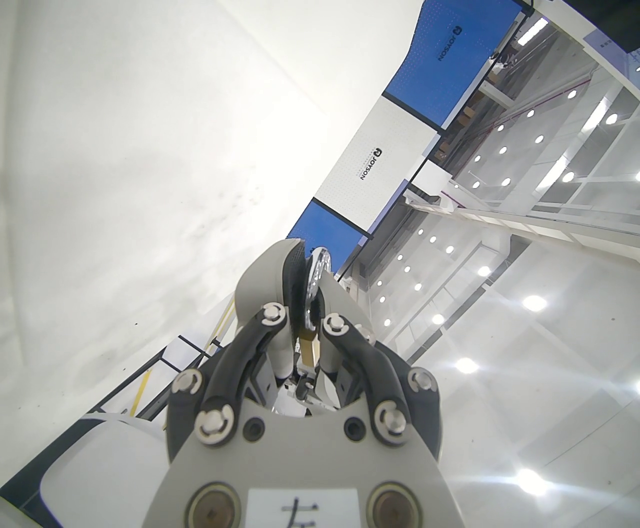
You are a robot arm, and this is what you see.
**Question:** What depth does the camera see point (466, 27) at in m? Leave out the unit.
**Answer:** 2.35

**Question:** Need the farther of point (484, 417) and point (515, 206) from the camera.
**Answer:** point (515, 206)

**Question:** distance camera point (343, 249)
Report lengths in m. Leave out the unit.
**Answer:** 3.49

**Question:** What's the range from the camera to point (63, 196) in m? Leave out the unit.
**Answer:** 0.09

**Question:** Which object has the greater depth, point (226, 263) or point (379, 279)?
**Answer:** point (379, 279)

